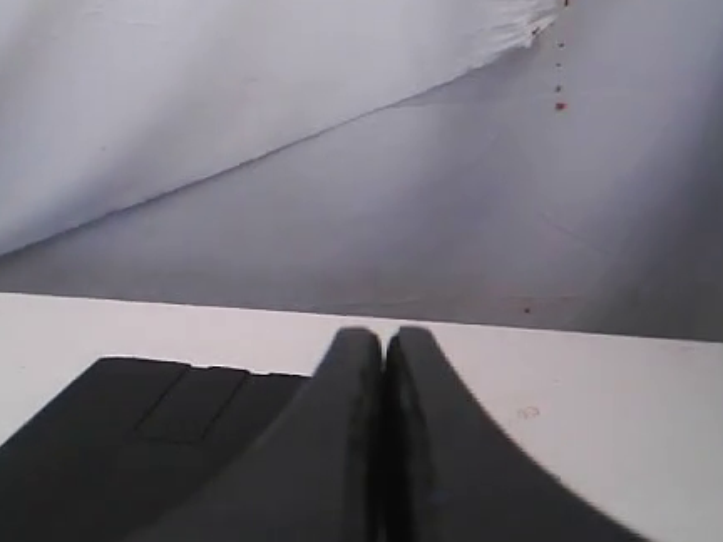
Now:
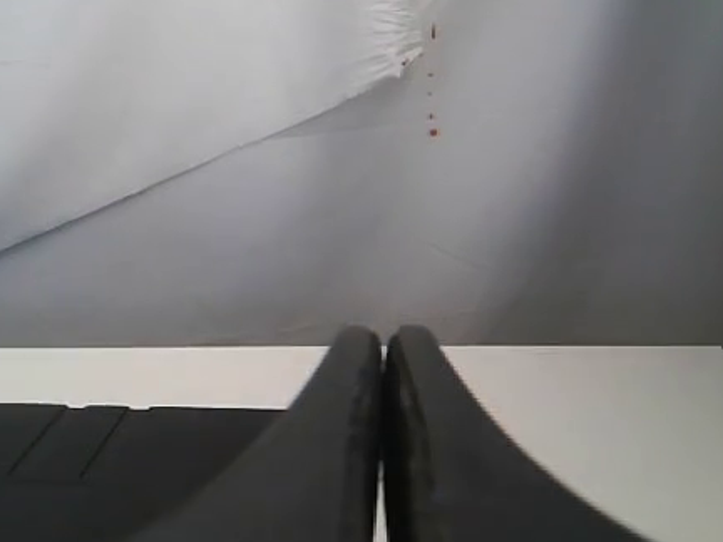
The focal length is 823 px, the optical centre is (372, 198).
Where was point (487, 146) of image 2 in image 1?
[619, 121]
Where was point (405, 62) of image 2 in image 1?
[536, 31]
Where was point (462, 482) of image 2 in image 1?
on the gripper
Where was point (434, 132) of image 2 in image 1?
[561, 106]
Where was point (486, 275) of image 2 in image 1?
[609, 256]
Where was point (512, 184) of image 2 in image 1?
[644, 163]
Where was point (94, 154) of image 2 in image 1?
[219, 118]
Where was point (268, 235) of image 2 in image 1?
[385, 204]
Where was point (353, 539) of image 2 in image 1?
on the gripper
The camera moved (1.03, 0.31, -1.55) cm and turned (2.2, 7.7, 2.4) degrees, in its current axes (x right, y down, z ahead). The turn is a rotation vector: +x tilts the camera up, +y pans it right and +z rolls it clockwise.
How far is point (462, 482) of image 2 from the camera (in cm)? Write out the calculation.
In image 1: it moves with the camera, so can't triangulate
Estimated depth ≈ 7.5 cm
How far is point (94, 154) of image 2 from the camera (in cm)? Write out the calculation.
In image 1: (219, 118)
Lens distortion: small
Without the rotation = (219, 118) rotated by (-2.2, -7.7, -2.4) degrees = (99, 157)
Shift in x = 99 − 94 = 5 px, too small to triangulate
Estimated depth ≈ 92.2 cm
